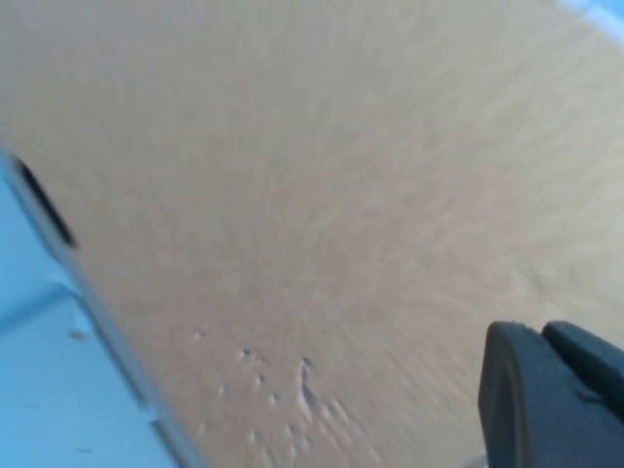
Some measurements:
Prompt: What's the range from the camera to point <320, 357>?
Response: Approx. 21.0 cm

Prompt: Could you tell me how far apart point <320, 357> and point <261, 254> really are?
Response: Approx. 4.8 cm

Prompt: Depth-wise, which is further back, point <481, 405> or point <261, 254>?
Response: Point <261, 254>

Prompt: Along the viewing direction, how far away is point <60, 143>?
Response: Approx. 26.6 cm

